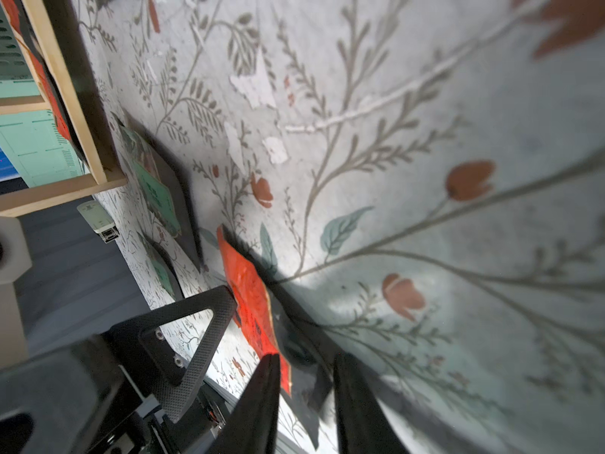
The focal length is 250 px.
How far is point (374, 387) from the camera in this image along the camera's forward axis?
89 mm

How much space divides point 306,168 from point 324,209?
0.012 m

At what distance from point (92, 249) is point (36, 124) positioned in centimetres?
31.4

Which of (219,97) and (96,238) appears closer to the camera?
(219,97)

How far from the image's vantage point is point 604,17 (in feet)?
0.093

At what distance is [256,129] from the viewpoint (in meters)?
0.083

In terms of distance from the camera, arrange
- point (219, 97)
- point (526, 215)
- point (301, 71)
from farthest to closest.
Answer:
1. point (219, 97)
2. point (301, 71)
3. point (526, 215)

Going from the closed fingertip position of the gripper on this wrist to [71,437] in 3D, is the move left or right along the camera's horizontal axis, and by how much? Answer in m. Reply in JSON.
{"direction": "left", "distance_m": 0.060}

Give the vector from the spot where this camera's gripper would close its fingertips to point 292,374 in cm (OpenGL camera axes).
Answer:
(-0.8, -1.0, -1.4)

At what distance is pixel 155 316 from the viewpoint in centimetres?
16.1

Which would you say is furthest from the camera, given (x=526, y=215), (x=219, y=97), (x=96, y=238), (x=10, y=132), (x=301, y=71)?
(x=96, y=238)

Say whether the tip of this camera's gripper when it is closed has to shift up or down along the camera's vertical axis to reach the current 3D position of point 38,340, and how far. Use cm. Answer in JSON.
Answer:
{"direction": "down", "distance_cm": 17.3}

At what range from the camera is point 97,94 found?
213mm

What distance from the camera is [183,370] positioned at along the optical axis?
0.170 metres

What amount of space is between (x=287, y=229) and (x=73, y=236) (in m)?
0.750

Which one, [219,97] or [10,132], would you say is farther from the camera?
[10,132]

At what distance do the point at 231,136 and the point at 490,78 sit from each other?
0.262 ft

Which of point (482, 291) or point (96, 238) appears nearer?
point (482, 291)

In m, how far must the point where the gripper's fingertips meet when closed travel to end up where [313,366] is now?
0.010

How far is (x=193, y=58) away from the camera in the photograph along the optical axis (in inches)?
3.70

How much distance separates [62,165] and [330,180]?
66.7cm

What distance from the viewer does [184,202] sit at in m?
0.149

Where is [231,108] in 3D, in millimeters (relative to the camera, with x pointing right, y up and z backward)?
(-24, 39, -88)

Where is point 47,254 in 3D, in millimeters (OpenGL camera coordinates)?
(-570, -56, -588)

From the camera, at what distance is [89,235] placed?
2.077ft

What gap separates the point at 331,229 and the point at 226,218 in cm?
6.8

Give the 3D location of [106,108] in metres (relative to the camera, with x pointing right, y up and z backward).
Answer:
(-0.162, 0.091, -0.214)
